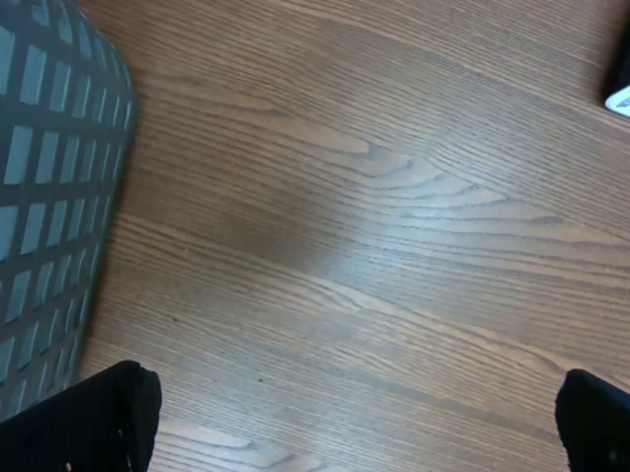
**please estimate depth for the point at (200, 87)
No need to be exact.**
14 in.

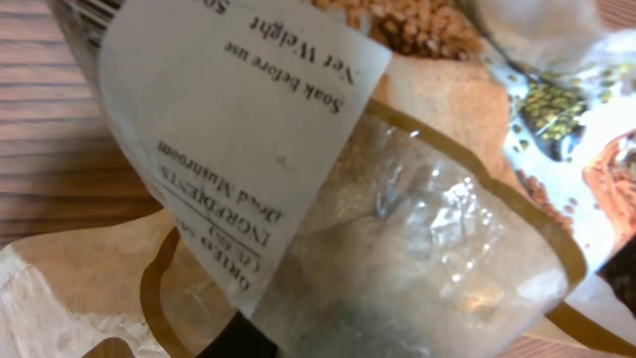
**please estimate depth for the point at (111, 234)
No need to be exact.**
6 in.

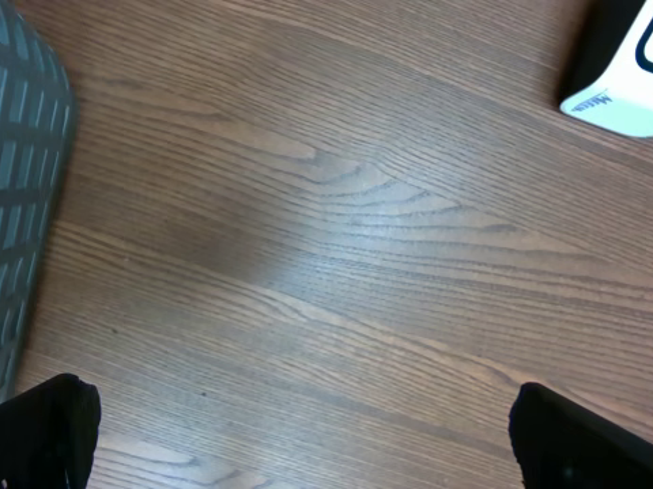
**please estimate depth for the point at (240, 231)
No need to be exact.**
14 in.

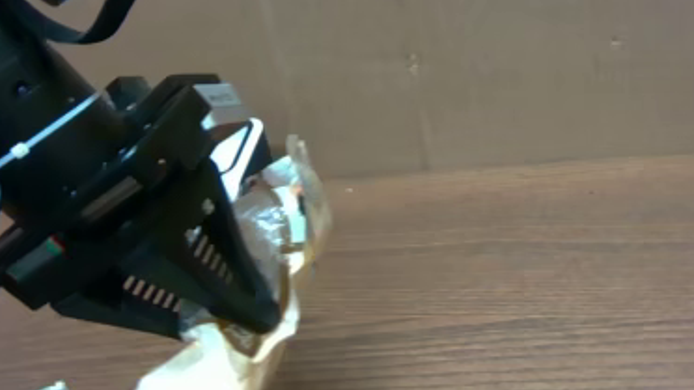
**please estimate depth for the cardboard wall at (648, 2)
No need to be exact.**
20 in.

